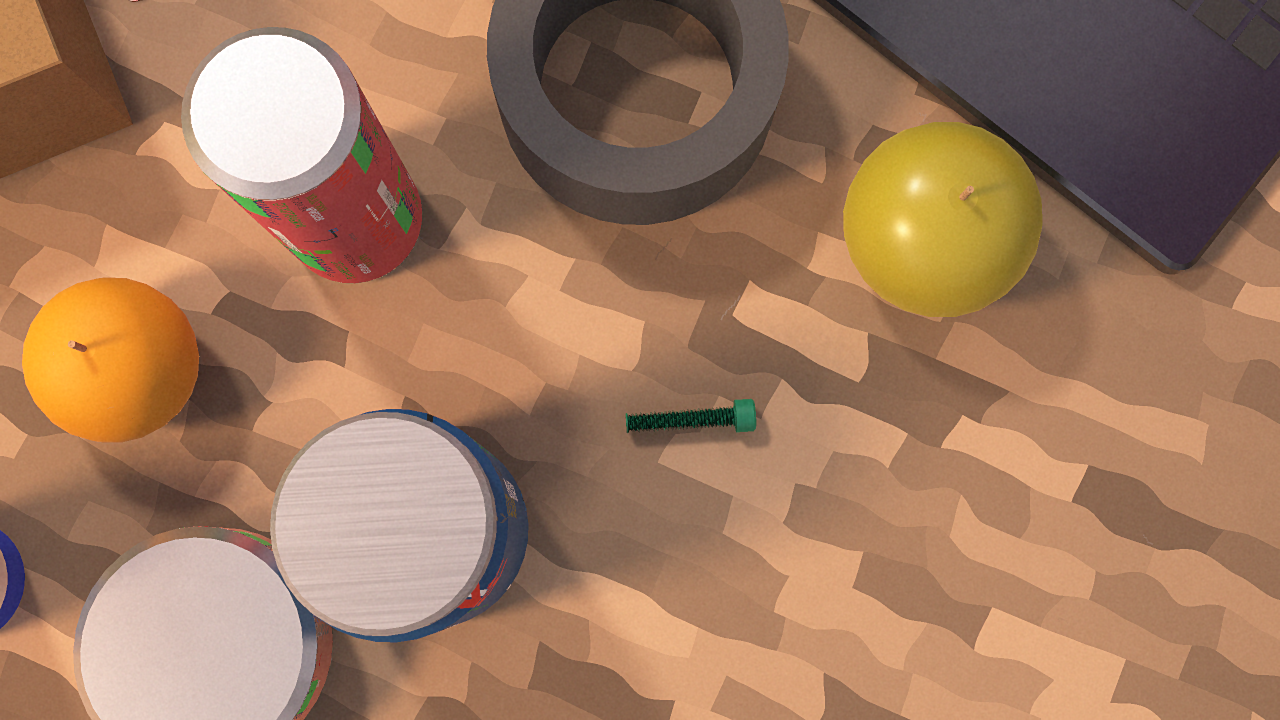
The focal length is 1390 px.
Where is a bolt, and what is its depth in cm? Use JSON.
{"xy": [698, 418], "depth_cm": 52.2}
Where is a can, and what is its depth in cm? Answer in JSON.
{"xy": [199, 633], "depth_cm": 48.3}
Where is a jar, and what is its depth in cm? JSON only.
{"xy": [397, 526], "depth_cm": 40.9}
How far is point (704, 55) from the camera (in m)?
0.551
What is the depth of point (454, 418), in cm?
53.0
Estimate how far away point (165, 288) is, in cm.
53.6
